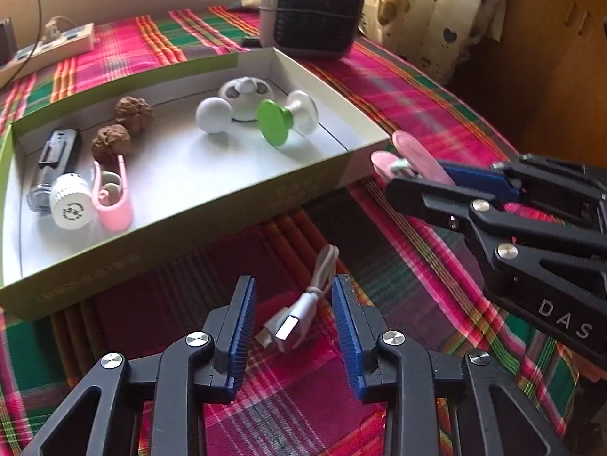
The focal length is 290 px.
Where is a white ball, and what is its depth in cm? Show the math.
Location: (213, 113)
Opposite edges: (207, 133), (220, 98)
Size in pixels = √((220 − 207)² + (133 − 98)²) = 37 px
Real size ≈ 2.6 cm
Distance = focal length × real size ÷ size in pixels = 290 × 2.6 ÷ 37 = 20.4 cm
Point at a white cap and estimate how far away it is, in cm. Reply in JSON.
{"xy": [72, 208], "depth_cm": 12.2}
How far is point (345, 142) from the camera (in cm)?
21.1
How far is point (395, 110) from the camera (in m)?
0.277
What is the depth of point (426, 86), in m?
0.346
